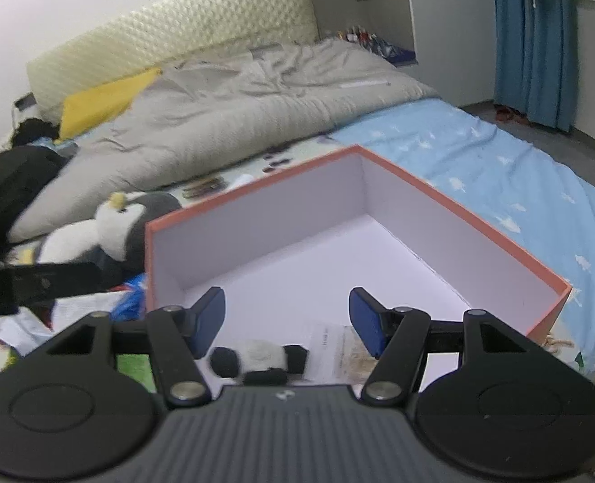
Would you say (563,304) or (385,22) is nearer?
(563,304)

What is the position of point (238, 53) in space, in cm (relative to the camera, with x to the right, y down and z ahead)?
(-33.9, -108.2, 169.6)

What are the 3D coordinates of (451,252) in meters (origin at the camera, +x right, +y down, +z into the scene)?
(0.168, 0.014, 0.340)

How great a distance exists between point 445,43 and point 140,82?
5.853 ft

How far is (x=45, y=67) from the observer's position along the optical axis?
1382mm

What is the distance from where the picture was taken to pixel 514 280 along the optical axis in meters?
0.252

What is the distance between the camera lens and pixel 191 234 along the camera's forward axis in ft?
1.373

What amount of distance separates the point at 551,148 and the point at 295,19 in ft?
5.682

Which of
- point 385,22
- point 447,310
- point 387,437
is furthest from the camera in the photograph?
point 385,22

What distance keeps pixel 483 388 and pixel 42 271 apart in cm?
16.8

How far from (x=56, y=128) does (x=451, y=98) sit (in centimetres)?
247.6

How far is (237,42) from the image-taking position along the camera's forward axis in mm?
1656

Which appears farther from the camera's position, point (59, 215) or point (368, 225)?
point (59, 215)

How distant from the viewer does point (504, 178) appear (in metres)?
0.507

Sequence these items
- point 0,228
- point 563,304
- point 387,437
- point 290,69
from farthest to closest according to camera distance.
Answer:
point 290,69, point 0,228, point 563,304, point 387,437

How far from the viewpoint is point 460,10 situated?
1463 millimetres

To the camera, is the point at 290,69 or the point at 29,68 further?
the point at 29,68

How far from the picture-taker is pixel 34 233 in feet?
2.099

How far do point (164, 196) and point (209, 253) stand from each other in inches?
5.20

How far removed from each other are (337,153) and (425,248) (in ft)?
0.569

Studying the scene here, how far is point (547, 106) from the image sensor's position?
1.541 metres

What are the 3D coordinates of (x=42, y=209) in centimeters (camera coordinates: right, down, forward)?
(-63.6, -6.8, 65.5)

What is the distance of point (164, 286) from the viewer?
36.5cm
